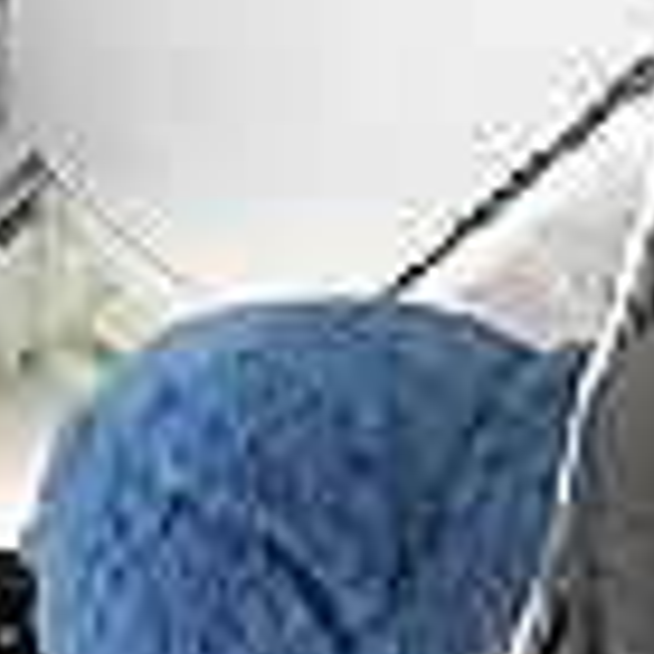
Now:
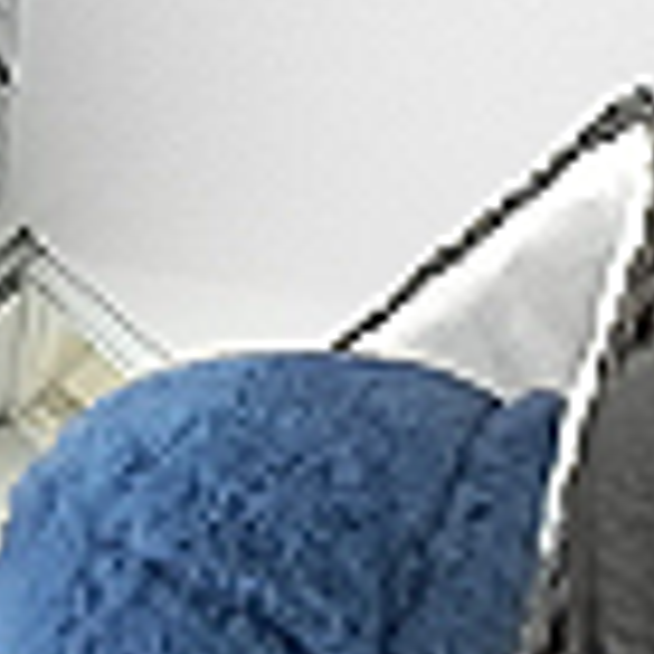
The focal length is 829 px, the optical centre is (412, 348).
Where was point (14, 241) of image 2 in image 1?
[25, 166]
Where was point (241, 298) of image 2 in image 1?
[247, 211]
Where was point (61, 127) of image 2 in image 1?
[62, 43]
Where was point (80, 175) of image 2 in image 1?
[84, 93]
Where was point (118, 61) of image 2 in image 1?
out of view
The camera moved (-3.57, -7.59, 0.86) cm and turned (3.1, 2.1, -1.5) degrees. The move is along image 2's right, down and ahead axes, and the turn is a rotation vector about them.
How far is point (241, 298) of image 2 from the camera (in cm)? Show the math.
In image 1: (247, 211)
Lens distortion: small
With the camera's turn undone = (247, 211) rotated by (-3.1, -2.1, 1.5) degrees = (220, 251)
Disparity in y = 251 − 298 = -47 px
Pixels from centre = 251 − 348 = -97 px
Depth = (focal length × move down − pixels from centre × move ahead) ÷ disparity = (829 × (-7.59) − (-97) × 0.86) ÷ (-47) = (-6292.11 − (-83.42)) ÷ (-47) = -6208.69 ÷ (-47) = 132.1 cm
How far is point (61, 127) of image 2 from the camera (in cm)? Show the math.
In image 1: (62, 43)
Lens distortion: small
With the camera's turn undone = (62, 43) rotated by (-3.1, -2.1, 1.5) degrees = (40, 79)
Disparity in y = 79 − 127 = -48 px
Pixels from centre = 79 − 348 = -269 px
Depth = (focal length × move down − pixels from centre × move ahead) ÷ disparity = (829 × (-7.59) − (-269) × 0.86) ÷ (-48) = (-6292.11 − (-231.34)) ÷ (-48) = -6060.77 ÷ (-48) = 126.3 cm
